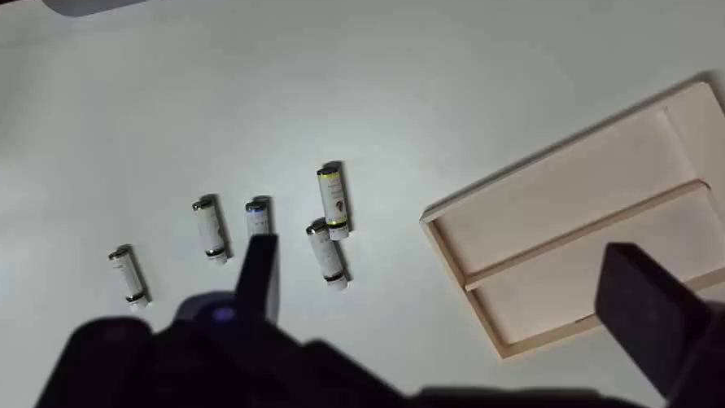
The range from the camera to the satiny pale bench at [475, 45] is 59 cm.
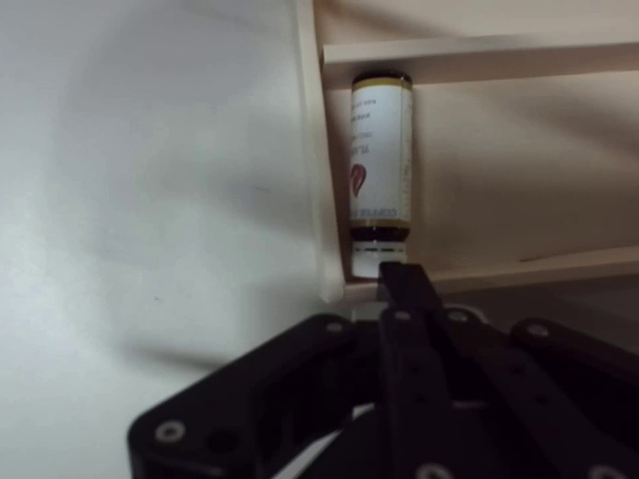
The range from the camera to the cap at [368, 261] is 19 cm.
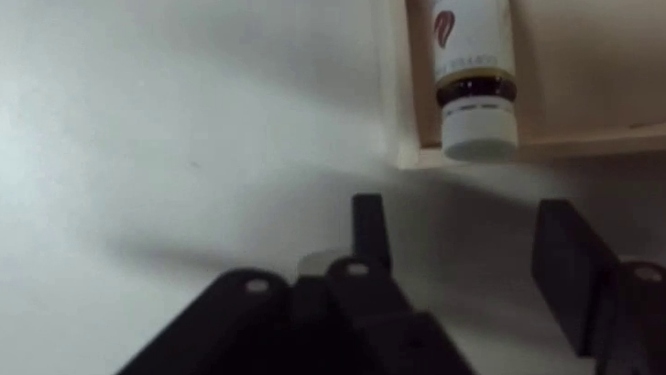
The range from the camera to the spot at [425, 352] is 9 cm.
